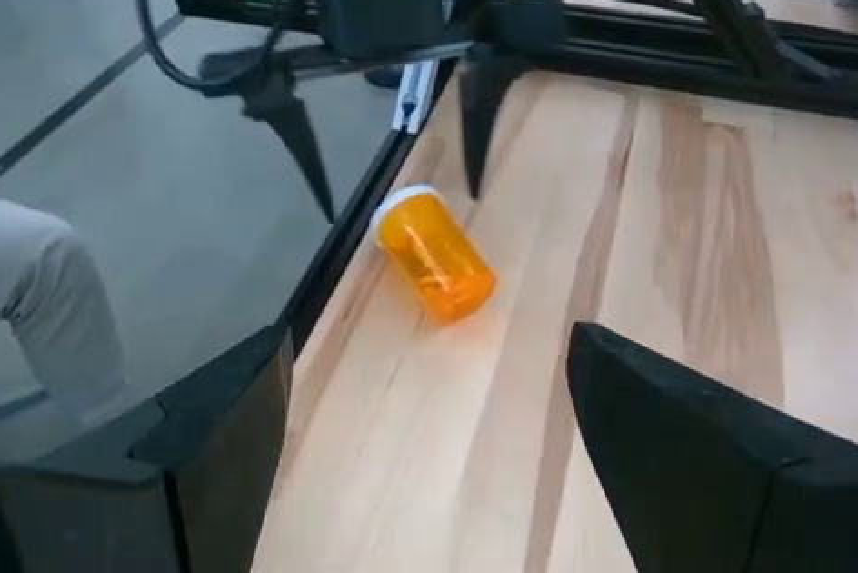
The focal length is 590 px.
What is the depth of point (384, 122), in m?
0.436
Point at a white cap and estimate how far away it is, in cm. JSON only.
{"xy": [419, 190], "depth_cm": 32.2}
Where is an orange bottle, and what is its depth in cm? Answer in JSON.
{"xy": [424, 239], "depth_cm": 30.7}
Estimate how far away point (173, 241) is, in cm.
153.9
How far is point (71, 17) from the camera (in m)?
2.389
